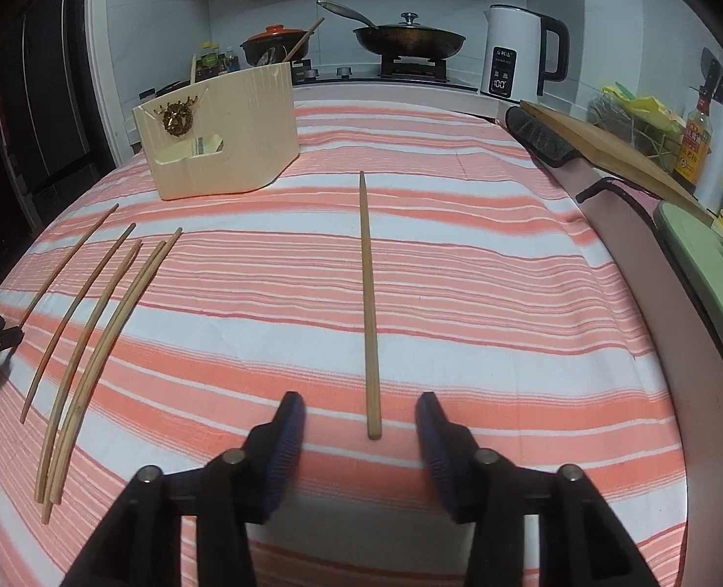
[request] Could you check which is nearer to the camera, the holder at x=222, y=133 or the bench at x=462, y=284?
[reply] Pretty sure it's the bench.
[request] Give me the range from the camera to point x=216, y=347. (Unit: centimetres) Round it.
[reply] I'd estimate 14 cm.
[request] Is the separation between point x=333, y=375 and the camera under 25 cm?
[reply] Yep
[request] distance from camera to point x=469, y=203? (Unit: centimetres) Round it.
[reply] Somewhere near 24 cm.
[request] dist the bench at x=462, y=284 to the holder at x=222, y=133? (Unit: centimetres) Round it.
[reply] approx 24 cm
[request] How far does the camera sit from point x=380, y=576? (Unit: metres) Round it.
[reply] Close to 0.07 m.
